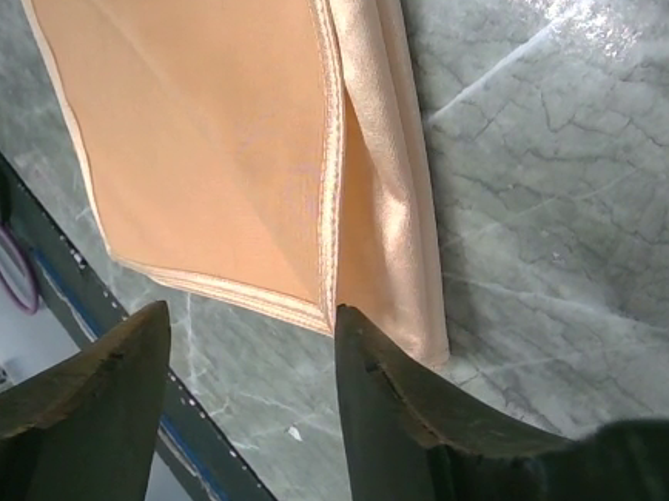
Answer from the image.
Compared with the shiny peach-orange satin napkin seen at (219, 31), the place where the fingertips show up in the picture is lower.
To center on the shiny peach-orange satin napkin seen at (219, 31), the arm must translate left.
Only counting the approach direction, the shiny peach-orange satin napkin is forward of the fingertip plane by 5 inches.
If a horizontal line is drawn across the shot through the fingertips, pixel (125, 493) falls below it.
